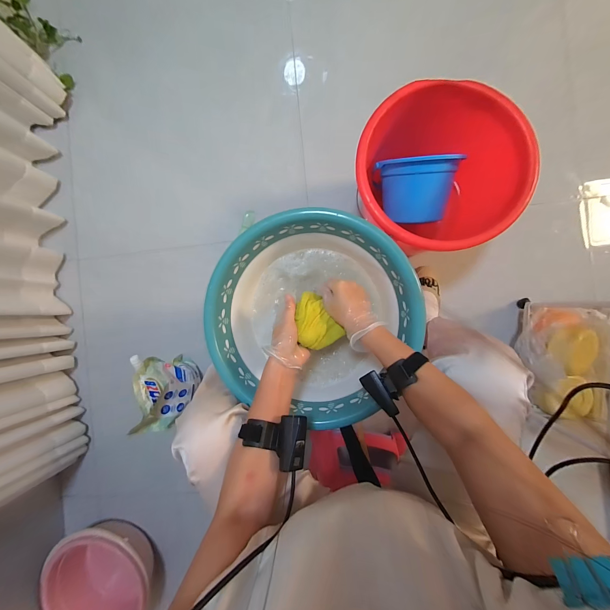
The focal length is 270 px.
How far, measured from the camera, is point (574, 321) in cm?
68.6

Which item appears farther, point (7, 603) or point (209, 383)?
point (7, 603)

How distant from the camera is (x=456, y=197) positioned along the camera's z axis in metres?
0.73

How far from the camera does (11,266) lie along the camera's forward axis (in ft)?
2.85

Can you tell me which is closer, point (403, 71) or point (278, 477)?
point (278, 477)

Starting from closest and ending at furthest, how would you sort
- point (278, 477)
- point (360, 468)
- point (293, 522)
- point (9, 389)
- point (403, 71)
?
point (293, 522), point (278, 477), point (360, 468), point (9, 389), point (403, 71)

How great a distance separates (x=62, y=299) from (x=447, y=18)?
2.06 metres

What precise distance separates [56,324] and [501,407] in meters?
1.19

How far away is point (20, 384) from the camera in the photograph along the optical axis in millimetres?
775

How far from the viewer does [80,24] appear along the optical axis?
0.96 m

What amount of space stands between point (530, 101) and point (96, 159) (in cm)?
162.4

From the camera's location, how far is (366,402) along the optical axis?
468 mm

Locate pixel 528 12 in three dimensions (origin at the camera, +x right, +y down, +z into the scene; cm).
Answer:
(86.8, -113.8, 104.9)

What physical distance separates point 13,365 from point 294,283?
34.54 inches

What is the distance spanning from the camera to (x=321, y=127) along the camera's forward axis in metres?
0.84

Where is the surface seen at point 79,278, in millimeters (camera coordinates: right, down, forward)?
(-785, -94, 940)

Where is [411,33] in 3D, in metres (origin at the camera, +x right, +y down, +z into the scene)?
(0.551, -1.408, 1.397)

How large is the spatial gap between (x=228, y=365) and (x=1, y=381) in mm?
741

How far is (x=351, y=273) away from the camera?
623mm

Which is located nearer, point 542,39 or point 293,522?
point 293,522

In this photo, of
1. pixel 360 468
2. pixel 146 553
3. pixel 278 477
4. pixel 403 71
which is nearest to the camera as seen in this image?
pixel 278 477

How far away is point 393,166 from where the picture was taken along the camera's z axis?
2.136ft

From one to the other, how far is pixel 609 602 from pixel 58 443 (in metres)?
1.19
